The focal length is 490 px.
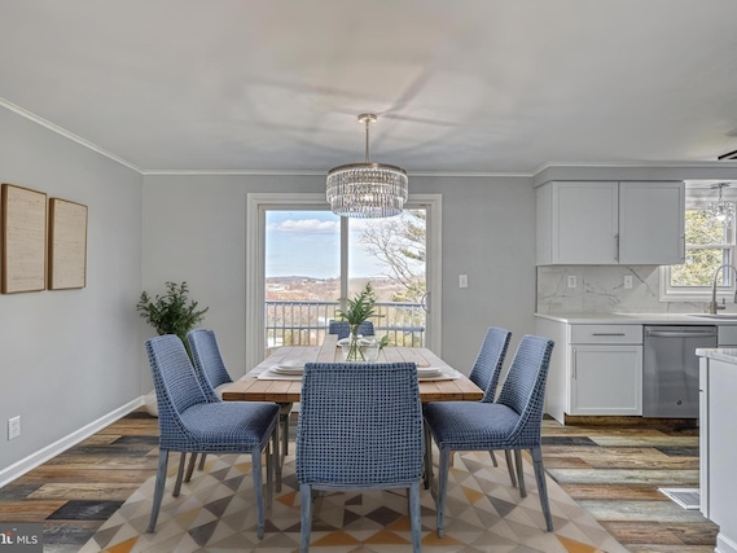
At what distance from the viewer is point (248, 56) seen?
2.21 m

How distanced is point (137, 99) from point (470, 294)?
10.5 ft

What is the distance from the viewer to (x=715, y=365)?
89.1 inches

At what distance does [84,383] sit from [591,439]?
391 centimetres

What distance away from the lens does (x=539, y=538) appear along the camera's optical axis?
7.70 feet

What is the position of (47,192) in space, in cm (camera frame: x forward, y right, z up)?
(328, -216, 57)

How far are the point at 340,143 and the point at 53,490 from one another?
2853mm

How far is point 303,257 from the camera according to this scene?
475 centimetres

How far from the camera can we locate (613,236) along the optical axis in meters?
4.36

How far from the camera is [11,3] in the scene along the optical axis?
179 cm

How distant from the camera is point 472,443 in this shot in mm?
2384

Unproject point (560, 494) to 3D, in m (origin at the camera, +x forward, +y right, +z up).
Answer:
(2.83, 1.11, -1.26)

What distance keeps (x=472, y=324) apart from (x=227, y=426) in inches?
112

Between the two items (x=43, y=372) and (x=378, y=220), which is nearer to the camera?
(x=43, y=372)

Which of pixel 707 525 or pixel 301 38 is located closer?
pixel 301 38

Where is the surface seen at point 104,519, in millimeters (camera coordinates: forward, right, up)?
(2475, -1336, -1231)

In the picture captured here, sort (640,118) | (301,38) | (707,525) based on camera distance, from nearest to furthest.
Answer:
1. (301,38)
2. (707,525)
3. (640,118)

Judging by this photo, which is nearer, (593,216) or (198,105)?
(198,105)

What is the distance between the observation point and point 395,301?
4758 millimetres

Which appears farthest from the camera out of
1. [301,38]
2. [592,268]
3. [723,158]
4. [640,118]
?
[592,268]

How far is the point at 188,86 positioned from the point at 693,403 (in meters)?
4.45

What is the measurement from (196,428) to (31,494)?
1.22 meters

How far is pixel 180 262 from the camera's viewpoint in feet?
15.2
